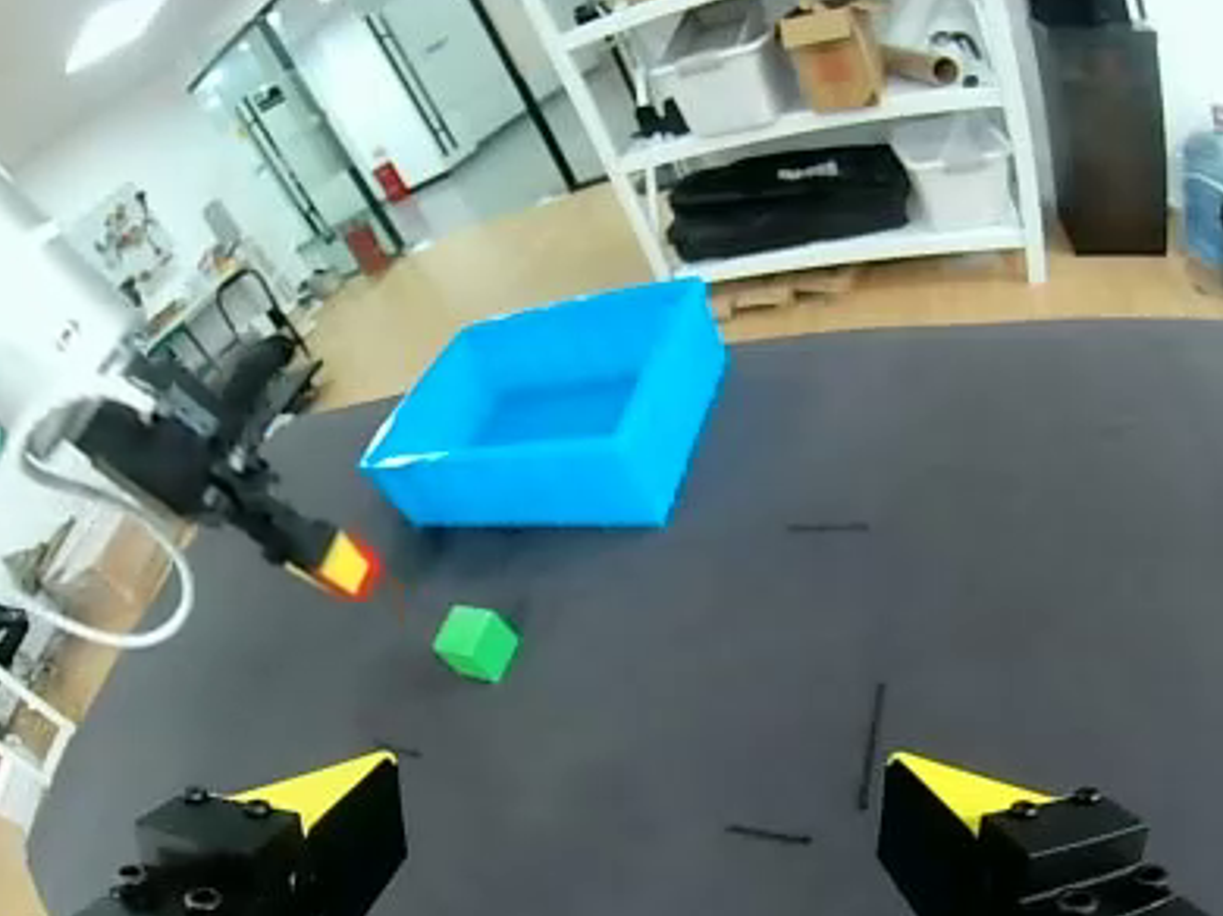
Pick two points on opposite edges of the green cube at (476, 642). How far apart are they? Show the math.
Actual span ≈ 4.7 cm
Endpoints: (439, 623), (512, 660)
Span in pixels = √((512 - 439)² + (660 - 623)²) = 82 px
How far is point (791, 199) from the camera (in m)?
1.671
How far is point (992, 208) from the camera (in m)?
1.453
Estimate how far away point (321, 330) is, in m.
3.610
